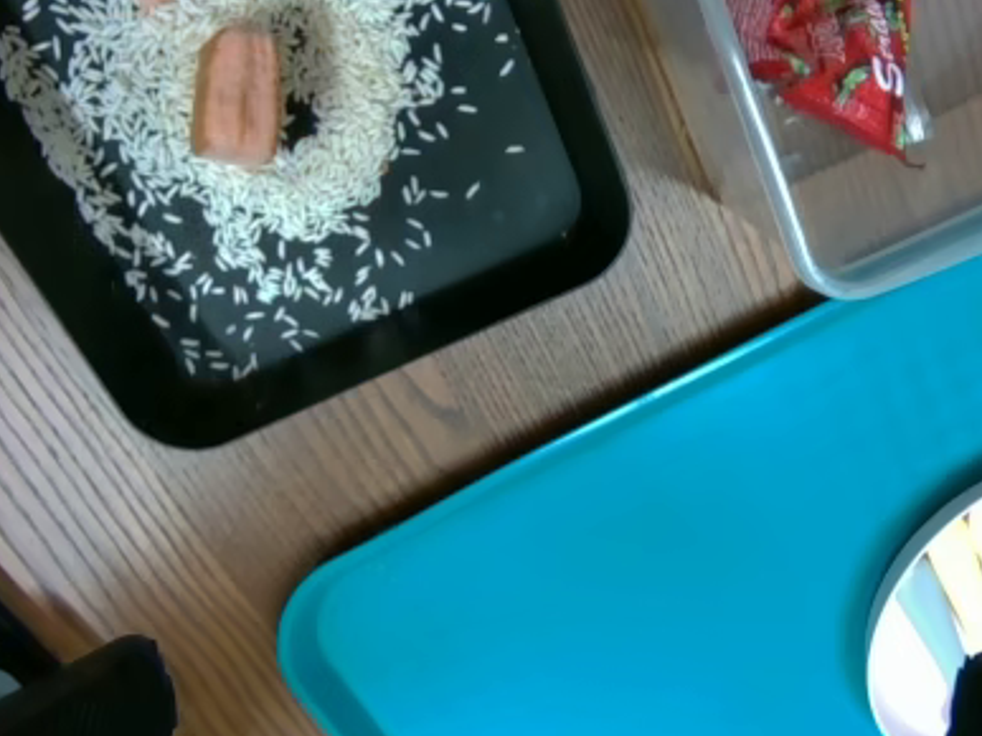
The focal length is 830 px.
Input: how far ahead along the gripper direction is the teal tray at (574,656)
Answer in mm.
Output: 220 mm
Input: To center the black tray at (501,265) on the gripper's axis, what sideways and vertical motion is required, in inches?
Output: left: 0.9 in; down: 0.9 in
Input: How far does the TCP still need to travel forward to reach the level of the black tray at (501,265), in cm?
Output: 23.3 cm
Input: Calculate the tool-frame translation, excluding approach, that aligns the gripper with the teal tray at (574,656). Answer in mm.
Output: right: 5 mm; down: 208 mm
